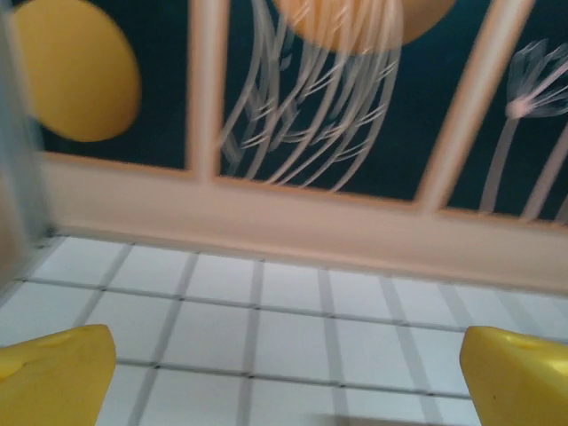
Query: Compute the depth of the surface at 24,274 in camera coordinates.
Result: 45.1 centimeters
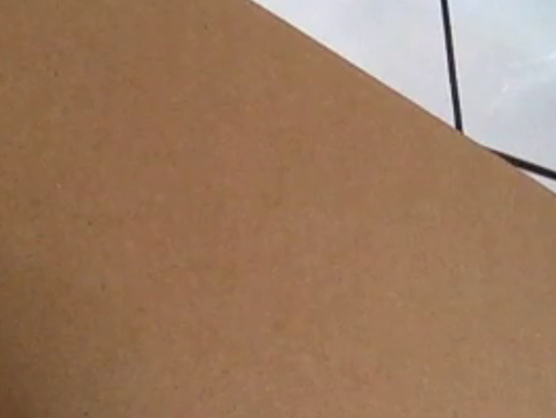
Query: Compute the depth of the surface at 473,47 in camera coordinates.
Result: 32.0 centimeters
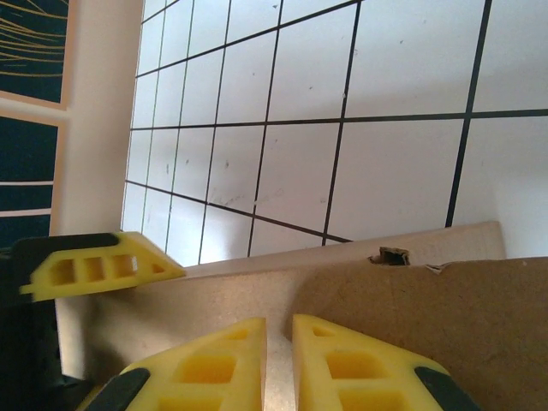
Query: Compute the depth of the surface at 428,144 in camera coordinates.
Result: 23.3 centimeters
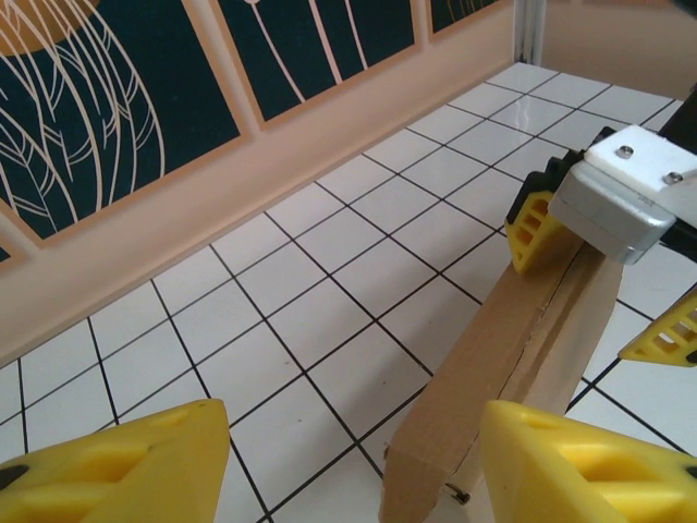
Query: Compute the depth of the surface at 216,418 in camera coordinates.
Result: 8.7 centimeters
